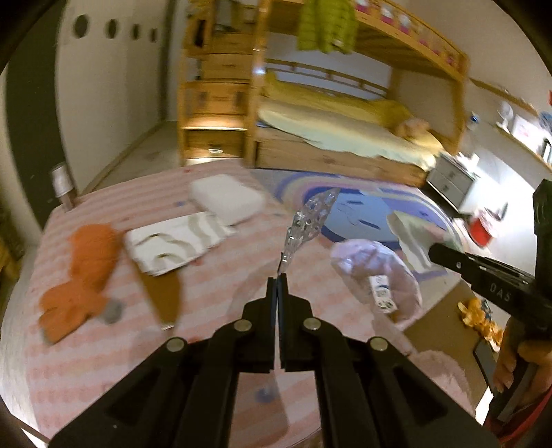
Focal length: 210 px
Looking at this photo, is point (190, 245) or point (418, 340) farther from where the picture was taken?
Point (418, 340)
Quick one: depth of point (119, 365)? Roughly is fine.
0.13 m
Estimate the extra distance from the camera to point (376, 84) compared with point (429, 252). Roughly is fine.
1.96 m
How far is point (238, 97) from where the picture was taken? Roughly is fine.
1.31 m
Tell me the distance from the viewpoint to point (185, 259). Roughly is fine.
0.22 m
